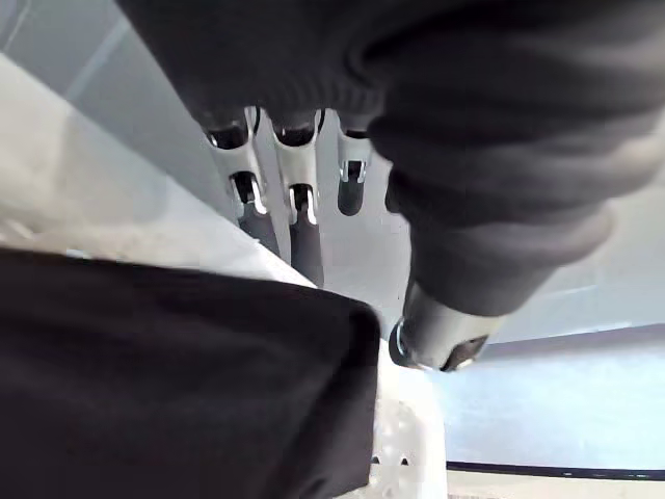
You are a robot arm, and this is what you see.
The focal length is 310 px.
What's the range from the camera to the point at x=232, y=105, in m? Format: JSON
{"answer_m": 0.069}
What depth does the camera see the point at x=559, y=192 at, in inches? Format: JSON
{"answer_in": 1.9}
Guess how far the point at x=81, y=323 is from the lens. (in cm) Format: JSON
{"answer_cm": 10.3}
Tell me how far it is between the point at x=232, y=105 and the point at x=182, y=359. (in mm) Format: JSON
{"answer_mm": 86}
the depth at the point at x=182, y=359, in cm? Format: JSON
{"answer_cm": 11.1}
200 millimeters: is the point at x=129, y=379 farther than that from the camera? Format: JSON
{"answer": false}
